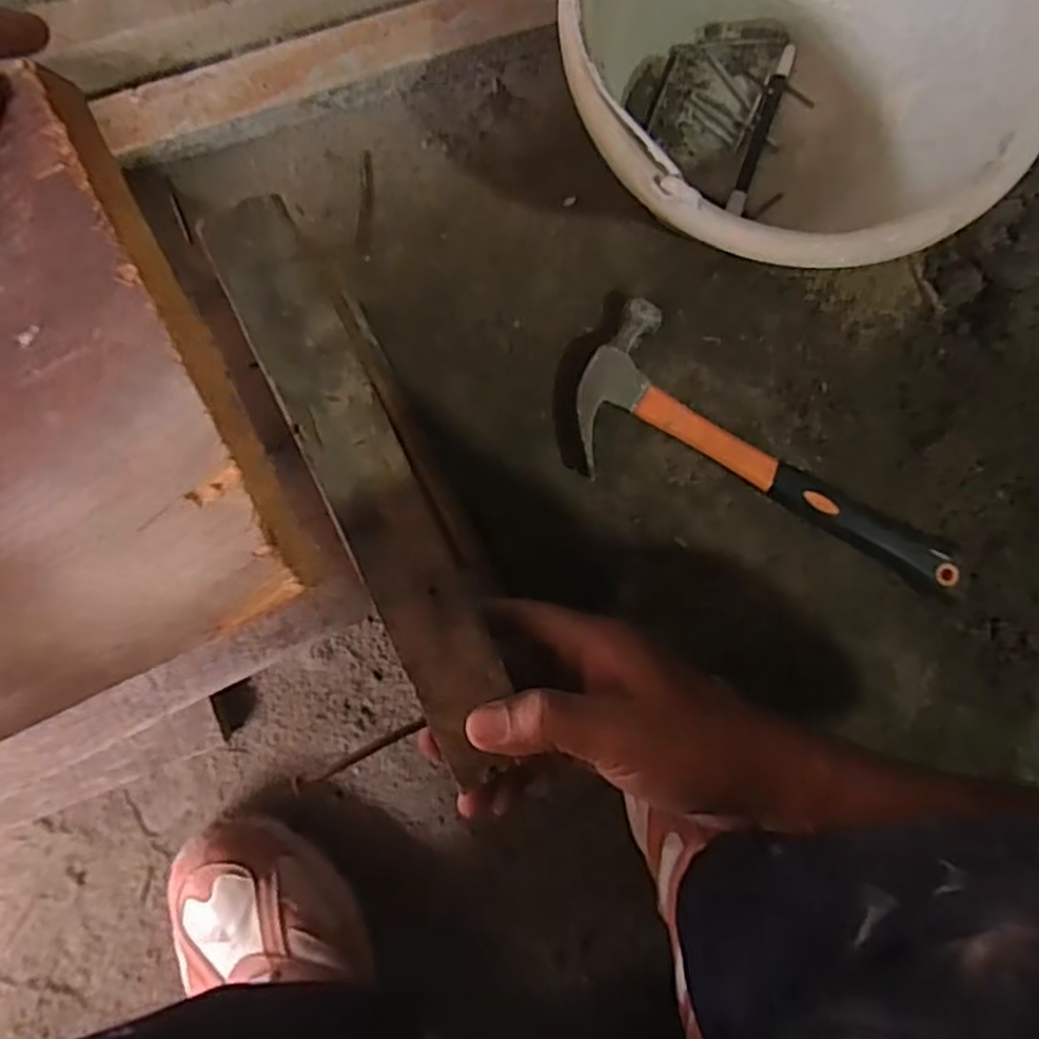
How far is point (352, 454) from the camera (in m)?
0.317
